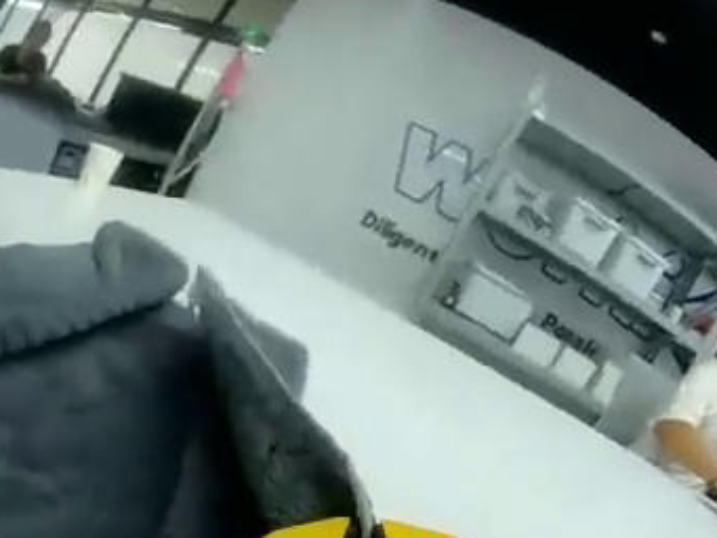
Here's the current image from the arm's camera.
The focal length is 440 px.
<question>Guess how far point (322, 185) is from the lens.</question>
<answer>About 277 centimeters</answer>
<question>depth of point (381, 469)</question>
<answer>About 34 centimeters</answer>
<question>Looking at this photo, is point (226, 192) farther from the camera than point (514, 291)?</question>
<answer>Yes</answer>
